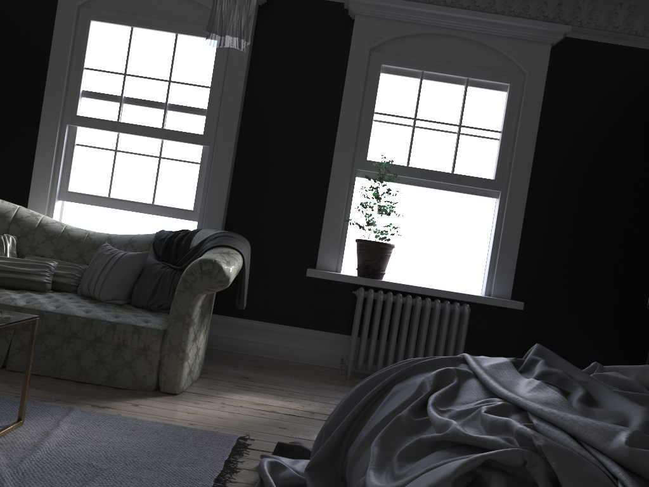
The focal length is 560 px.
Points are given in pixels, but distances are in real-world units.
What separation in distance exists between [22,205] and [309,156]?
111 inches

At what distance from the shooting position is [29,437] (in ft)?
8.87

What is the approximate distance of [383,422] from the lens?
229 centimetres

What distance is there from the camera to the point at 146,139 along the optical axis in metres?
5.38

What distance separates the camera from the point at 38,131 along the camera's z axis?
5.42 metres

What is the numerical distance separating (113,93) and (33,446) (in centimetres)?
369

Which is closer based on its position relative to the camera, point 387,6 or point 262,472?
point 262,472

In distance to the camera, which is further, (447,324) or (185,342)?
(447,324)

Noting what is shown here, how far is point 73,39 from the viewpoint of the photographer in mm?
5307

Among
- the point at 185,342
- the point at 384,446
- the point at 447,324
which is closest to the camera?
the point at 384,446

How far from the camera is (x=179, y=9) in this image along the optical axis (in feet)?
17.4

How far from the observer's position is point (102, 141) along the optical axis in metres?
5.39

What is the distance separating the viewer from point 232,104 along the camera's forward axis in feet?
17.2

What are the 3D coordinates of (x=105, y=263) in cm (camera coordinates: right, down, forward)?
(-171, 7, 439)

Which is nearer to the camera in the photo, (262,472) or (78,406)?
(262,472)

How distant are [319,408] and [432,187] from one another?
2.43 meters

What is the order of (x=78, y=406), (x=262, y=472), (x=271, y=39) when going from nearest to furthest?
(x=262, y=472)
(x=78, y=406)
(x=271, y=39)

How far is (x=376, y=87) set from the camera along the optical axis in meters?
5.27

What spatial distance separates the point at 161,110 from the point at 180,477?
12.3 ft

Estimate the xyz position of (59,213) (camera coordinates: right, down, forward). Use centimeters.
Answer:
(-269, -42, 569)

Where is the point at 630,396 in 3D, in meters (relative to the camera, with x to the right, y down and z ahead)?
(1.27, 0.59, 2.34)

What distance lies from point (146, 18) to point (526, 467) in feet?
17.2

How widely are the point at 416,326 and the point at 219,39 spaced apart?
3.38 metres
